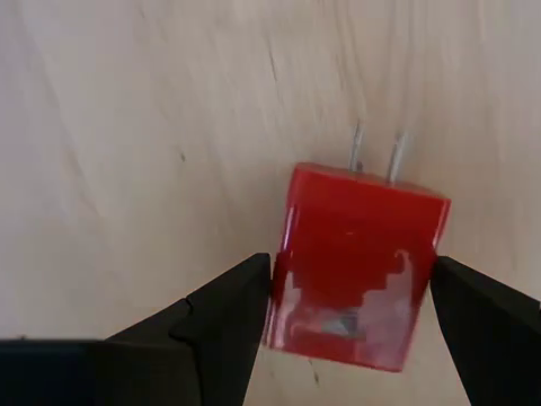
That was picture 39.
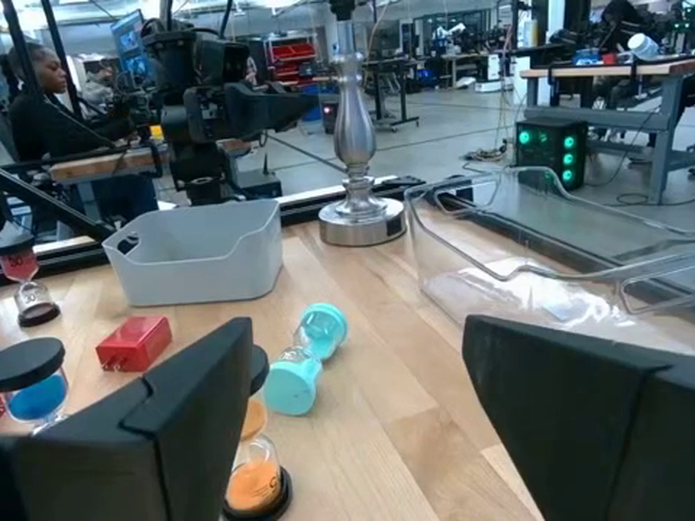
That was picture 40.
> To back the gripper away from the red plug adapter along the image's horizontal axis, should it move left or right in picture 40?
right
